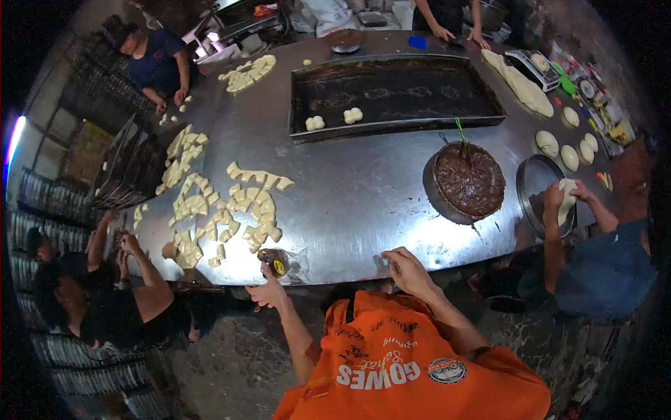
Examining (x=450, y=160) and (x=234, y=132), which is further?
(x=234, y=132)

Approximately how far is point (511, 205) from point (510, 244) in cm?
13.0

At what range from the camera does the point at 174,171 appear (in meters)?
0.776

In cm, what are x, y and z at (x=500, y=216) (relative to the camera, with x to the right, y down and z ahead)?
(51.7, 0.6, 53.6)

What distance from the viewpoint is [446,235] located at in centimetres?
56.0

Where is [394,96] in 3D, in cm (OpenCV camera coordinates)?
(21.4, -44.2, 69.7)

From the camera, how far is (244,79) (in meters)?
0.861

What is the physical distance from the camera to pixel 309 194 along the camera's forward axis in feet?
2.136

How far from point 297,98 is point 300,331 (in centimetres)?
79.9

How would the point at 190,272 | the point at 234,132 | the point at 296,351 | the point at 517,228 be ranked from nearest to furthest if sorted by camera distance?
1. the point at 296,351
2. the point at 517,228
3. the point at 190,272
4. the point at 234,132

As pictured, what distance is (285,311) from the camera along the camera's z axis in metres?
0.475

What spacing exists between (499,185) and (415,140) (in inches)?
12.38

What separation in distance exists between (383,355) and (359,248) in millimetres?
336

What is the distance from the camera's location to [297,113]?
29.15 inches

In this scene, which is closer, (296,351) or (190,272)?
(296,351)

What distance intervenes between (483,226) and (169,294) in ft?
3.284

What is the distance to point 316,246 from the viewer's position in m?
0.606

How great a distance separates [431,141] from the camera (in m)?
0.645

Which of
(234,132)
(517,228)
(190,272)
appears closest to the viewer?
(517,228)

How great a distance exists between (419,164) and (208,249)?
0.763 m

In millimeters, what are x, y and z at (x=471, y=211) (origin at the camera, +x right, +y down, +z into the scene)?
(379, -10, 522)

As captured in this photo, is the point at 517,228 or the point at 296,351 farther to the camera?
the point at 517,228

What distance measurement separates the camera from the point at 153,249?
70.3 cm
